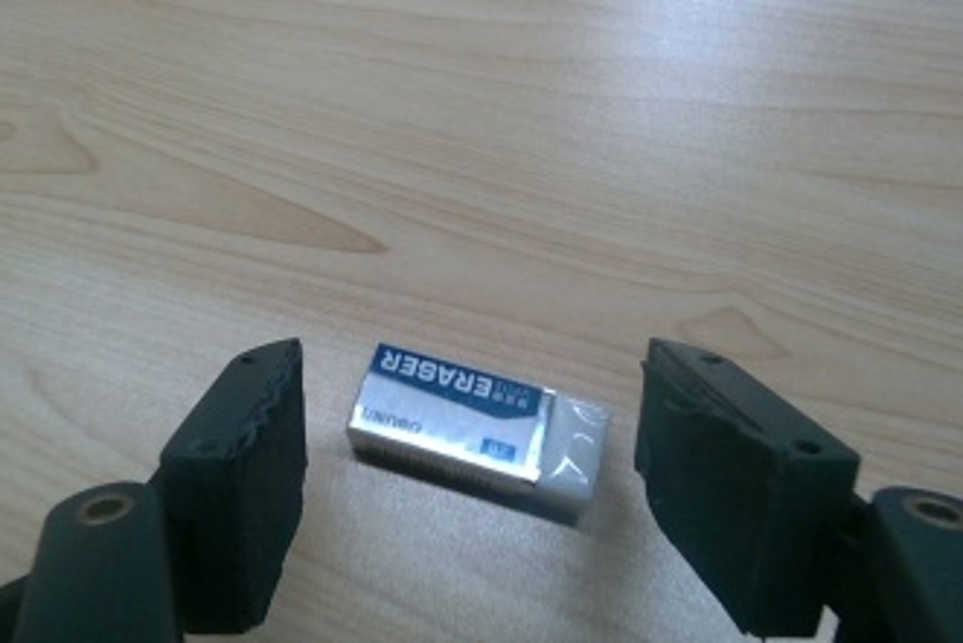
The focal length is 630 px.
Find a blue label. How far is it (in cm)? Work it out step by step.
Location: (466, 385)
Opposite edges: (373, 361), (535, 407)
Apparent size = sqrt((535 - 373)**2 + (407 - 361)**2) = 168 px
True size ~ 2.9 cm
Depth = focal length * true size / apparent size = 630 * 2.9 / 168 = 10.9 cm
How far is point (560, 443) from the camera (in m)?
0.108
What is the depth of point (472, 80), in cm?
15.9
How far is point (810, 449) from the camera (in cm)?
6.5
